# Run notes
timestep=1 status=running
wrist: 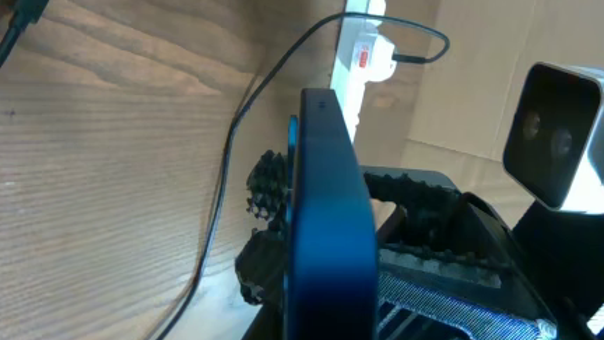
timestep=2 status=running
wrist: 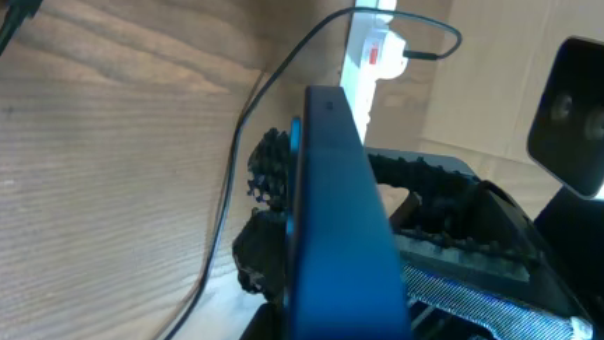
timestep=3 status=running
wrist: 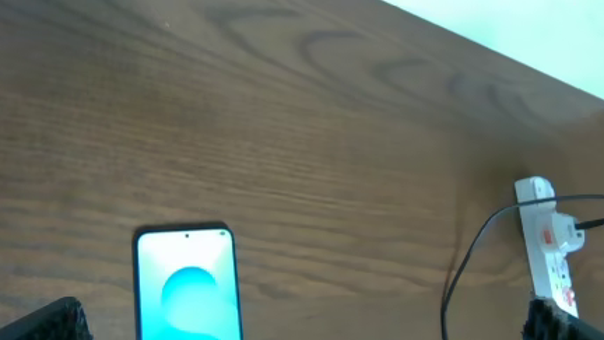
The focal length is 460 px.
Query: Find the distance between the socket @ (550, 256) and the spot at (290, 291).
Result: It's about 389 mm.
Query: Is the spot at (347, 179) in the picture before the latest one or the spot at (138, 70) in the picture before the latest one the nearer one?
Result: The spot at (347, 179) in the picture before the latest one is in front.
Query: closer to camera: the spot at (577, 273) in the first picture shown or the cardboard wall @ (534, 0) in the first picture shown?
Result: The spot at (577, 273) in the first picture shown is closest.
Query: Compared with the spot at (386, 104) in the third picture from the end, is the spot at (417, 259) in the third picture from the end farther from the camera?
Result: no
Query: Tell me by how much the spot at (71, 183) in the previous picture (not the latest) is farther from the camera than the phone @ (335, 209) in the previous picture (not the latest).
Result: That's about 186 mm.
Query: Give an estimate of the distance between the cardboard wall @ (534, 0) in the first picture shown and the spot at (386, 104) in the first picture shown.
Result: Straight line: 342 mm.
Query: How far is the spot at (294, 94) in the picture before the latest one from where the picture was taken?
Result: The depth is 443 mm.
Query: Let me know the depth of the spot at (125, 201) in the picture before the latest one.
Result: It's 294 mm away.
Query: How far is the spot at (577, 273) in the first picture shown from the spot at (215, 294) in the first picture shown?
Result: It comes to 344 mm.
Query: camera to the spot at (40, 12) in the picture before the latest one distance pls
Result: Around 216 mm.
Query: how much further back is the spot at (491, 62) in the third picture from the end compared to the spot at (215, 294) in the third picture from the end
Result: Just about 414 mm.
